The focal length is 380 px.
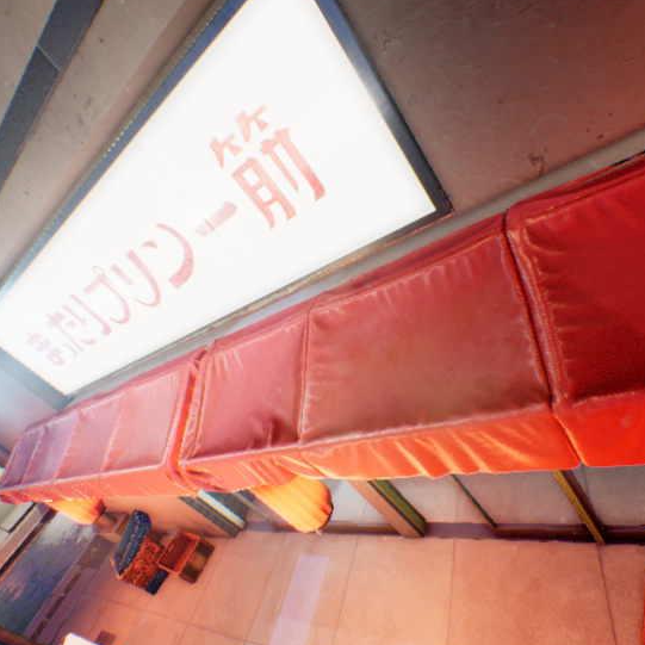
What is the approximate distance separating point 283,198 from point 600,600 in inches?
177

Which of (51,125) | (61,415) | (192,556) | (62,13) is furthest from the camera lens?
(192,556)

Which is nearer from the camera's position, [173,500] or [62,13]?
[62,13]

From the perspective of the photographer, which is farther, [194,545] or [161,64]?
[194,545]

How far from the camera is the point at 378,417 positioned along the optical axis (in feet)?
6.24

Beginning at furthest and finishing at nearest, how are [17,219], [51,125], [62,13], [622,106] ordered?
[17,219]
[51,125]
[62,13]
[622,106]

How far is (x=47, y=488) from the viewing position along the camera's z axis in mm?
4774

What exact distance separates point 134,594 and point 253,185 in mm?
8912

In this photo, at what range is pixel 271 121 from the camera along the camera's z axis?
7.17 ft

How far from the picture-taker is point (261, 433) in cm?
255

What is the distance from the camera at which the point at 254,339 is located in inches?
112

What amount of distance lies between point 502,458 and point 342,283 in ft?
4.77

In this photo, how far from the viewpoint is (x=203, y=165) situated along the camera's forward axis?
2.53m

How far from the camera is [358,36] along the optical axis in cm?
182

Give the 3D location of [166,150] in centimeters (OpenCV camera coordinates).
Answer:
(-103, -114, 255)

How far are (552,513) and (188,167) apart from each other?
4.97 meters

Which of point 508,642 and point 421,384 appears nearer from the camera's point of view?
point 421,384

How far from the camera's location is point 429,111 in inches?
75.9

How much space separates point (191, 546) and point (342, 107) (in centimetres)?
850

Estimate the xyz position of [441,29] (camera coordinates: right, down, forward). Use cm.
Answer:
(55, -135, 170)

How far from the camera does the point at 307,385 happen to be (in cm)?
225

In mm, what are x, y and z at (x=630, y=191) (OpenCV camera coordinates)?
(1207, -514, 1431)

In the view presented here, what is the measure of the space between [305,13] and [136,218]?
6.48ft
